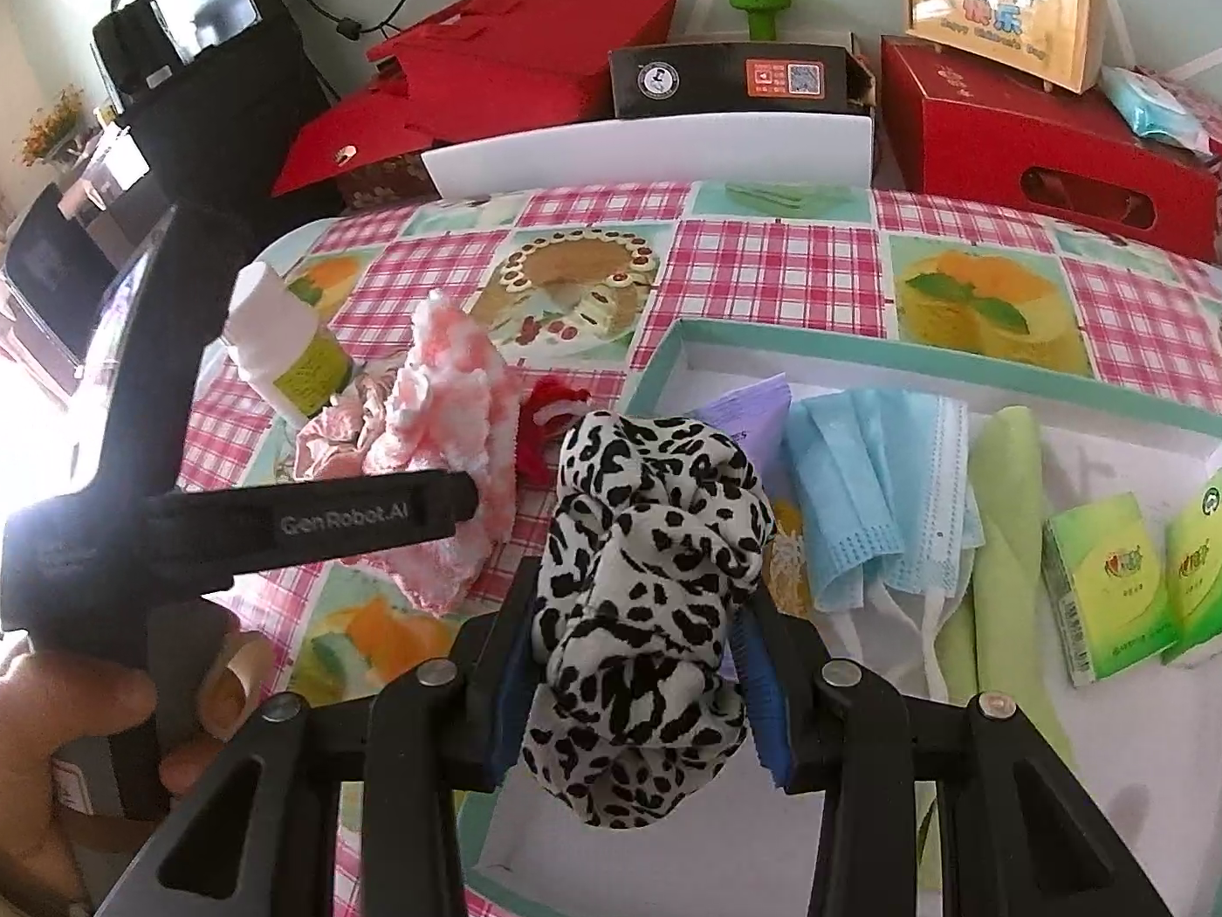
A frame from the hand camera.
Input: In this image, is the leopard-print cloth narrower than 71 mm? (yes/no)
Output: yes
